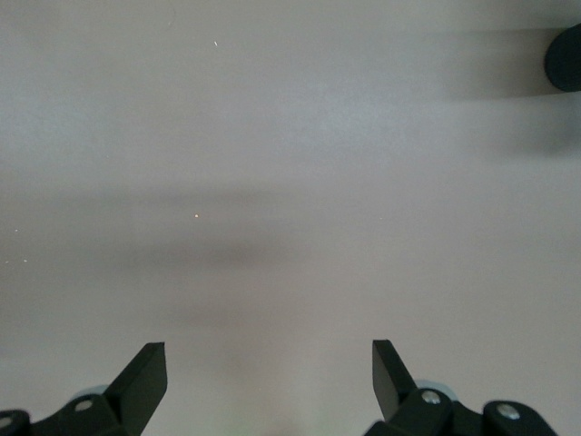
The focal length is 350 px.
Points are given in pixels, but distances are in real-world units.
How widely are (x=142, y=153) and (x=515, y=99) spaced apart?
599 millimetres

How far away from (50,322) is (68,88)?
0.403 meters

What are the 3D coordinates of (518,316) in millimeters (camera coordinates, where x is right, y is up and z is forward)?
(397, -171, 611)

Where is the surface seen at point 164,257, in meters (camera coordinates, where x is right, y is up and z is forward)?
(-0.218, -0.065, 0.597)

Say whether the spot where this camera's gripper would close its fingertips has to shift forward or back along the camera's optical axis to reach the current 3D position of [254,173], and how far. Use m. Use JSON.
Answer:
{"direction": "forward", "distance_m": 0.408}

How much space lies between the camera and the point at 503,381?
0.632 meters

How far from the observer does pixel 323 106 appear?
553 millimetres

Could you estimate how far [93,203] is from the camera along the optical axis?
582 mm

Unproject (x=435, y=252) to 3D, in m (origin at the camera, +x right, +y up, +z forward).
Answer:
(0.241, -0.057, 0.592)

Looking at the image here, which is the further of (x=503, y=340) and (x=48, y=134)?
(x=503, y=340)

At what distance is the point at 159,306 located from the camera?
24.08 inches

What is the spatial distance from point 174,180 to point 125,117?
124 millimetres

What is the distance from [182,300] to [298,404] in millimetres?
288

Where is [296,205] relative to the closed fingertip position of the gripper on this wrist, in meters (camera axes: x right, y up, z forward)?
(0.017, 0.082, 0.417)

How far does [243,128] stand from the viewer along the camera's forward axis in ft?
1.835

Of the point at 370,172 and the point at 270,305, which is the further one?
the point at 270,305

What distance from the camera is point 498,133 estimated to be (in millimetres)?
557

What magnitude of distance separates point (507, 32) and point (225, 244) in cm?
55.3

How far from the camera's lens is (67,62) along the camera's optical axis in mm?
543

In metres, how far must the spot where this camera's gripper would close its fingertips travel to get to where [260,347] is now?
0.492

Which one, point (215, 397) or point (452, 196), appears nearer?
point (452, 196)

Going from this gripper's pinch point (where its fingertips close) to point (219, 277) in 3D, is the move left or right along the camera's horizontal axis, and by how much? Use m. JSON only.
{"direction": "left", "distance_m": 0.115}

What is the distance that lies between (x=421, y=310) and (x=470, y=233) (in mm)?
155

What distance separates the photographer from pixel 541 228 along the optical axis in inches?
22.97

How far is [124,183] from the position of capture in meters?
0.576
